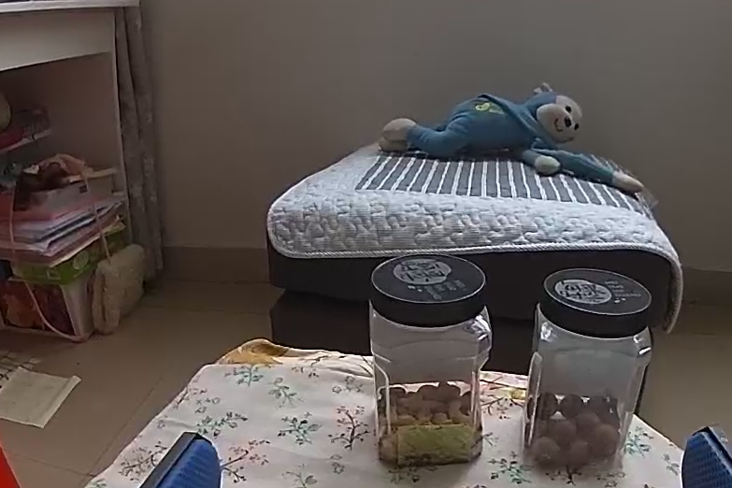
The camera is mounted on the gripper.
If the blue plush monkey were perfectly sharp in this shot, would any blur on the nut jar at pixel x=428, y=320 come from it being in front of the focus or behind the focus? In front of the focus
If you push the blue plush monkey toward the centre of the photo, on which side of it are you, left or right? Right
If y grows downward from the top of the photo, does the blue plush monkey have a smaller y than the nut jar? Yes
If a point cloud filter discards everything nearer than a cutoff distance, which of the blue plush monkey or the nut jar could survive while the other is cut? The blue plush monkey
